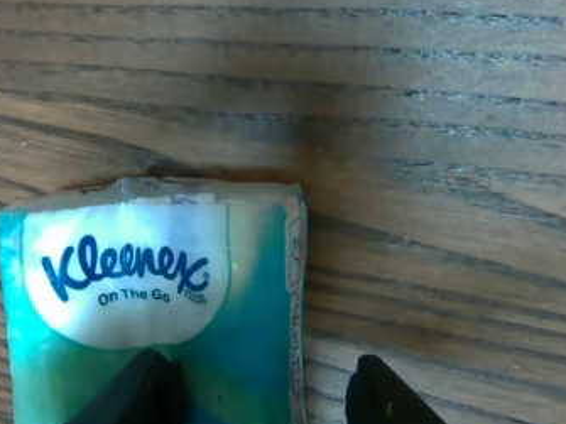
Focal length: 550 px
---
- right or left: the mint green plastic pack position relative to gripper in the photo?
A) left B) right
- A
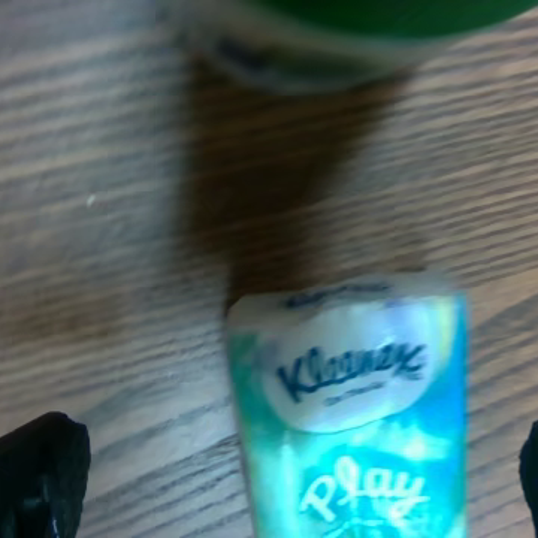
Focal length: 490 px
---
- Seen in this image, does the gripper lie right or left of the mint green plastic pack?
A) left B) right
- A
